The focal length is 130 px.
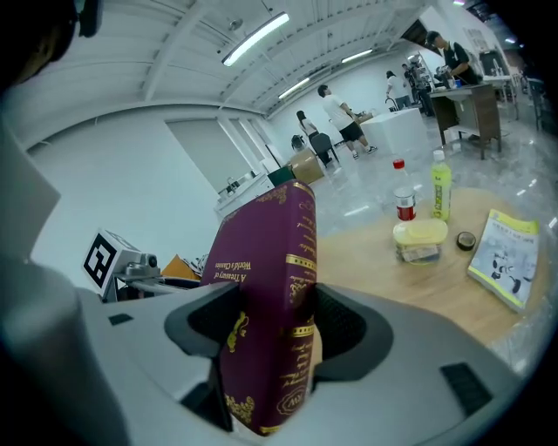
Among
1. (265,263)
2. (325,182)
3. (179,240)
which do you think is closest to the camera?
(265,263)

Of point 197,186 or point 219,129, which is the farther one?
point 219,129

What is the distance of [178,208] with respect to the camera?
1.333m

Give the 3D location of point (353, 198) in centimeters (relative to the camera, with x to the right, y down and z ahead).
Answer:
(92.6, -27.5, 145.6)

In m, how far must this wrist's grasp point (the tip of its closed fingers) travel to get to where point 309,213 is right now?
0.071

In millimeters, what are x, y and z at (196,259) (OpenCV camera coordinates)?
(-792, 378, 1143)

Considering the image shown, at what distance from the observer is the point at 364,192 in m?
1.400

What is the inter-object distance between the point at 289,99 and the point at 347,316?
19.724ft

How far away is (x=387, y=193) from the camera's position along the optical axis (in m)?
1.130

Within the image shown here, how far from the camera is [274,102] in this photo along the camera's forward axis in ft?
13.345

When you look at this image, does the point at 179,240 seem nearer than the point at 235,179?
Yes

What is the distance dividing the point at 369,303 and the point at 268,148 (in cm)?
463.2

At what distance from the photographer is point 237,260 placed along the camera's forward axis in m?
0.129

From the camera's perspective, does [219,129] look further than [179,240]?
Yes

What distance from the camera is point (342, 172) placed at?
2.292 m

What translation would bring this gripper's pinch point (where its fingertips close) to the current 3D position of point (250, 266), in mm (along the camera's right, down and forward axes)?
(-18, -11, 10)

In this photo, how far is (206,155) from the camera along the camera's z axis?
2073mm

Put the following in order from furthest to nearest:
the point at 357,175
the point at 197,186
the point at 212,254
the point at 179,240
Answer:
1. the point at 357,175
2. the point at 197,186
3. the point at 179,240
4. the point at 212,254

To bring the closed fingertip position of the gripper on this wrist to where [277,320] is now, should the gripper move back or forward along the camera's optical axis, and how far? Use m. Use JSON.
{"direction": "back", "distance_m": 0.023}

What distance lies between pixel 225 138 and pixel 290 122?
122.28 inches

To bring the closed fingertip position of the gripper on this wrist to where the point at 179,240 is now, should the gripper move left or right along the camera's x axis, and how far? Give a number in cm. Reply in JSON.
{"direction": "left", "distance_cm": 107.7}

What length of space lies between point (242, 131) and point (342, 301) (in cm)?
421.8

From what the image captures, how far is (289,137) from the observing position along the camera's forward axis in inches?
184.83

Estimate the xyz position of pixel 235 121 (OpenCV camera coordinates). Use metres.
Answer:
(-1.187, -2.841, 3.137)

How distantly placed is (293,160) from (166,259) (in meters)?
3.050

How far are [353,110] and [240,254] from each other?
6.080 metres

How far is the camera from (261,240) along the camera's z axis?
0.122 m
